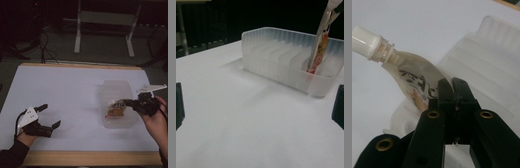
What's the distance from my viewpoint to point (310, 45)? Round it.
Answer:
0.42 metres, roughly.
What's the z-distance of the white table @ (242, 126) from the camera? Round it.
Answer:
Approximately 0.24 metres.
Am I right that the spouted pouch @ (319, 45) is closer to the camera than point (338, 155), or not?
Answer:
no
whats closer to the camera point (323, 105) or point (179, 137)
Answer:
Point (179, 137) is the nearer one.
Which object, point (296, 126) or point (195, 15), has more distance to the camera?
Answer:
Point (195, 15), I'd say.
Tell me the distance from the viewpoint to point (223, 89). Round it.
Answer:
Around 0.32 metres.
